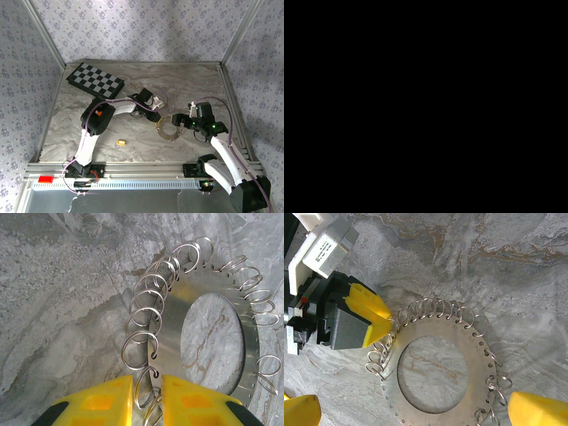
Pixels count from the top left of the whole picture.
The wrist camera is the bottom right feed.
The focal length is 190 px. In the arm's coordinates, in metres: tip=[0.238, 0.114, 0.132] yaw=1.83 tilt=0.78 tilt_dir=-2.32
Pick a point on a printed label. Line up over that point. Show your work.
Printed label: pixel (324, 249)
Spot straight below the gripper: (469, 383)
Error right in the picture: about -0.074 m
Error up in the picture: about 0.107 m
Picture right, in the arm's axes = (cos(yaw), sin(yaw)) = (cos(1.83), sin(1.83)) = (-0.256, 0.967)
Picture up, in the arm's axes = (-sin(yaw), cos(yaw)) = (-0.967, -0.256)
Move = error right * picture right + error up * picture up = -0.074 * (-0.256, 0.967) + 0.107 * (-0.967, -0.256) = (-0.085, -0.099) m
New position = tip + move = (0.238, 0.114) + (-0.085, -0.099) = (0.153, 0.015) m
Distance to move = sqrt((-0.085)^2 + (-0.099)^2) = 0.130 m
Lined up before the move (within 0.02 m)? 0.130 >= 0.02, so no
